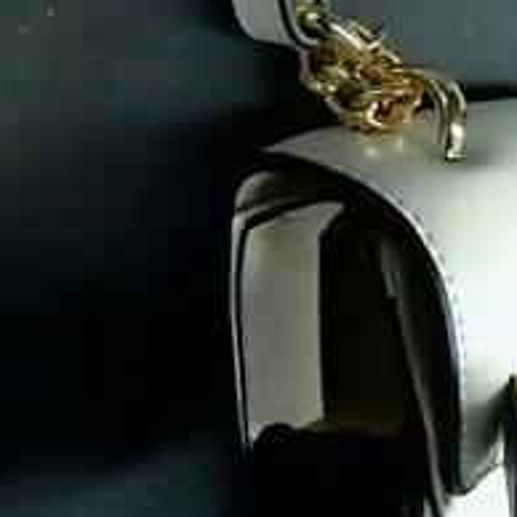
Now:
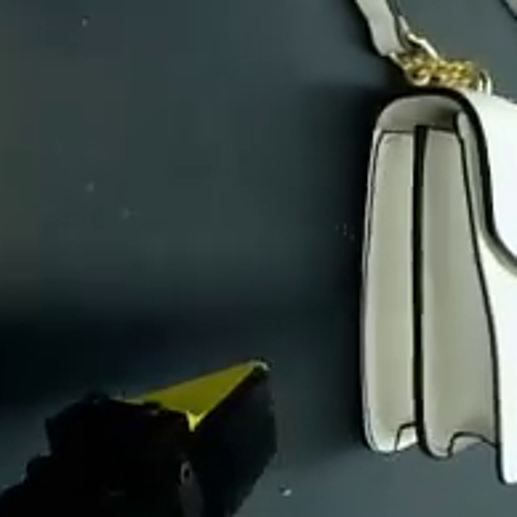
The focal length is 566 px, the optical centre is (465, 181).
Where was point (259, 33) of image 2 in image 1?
out of view
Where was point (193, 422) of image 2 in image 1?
on the gripper
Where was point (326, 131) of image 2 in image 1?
[192, 166]
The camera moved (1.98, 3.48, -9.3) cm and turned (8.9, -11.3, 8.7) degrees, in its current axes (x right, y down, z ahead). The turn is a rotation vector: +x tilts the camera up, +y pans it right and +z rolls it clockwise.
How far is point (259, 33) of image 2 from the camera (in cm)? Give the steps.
In image 1: out of view, so can't triangulate
Estimated depth ≈ 16.8 cm
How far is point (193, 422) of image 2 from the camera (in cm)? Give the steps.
In image 1: it moves with the camera, so can't triangulate
Estimated depth ≈ 7.9 cm
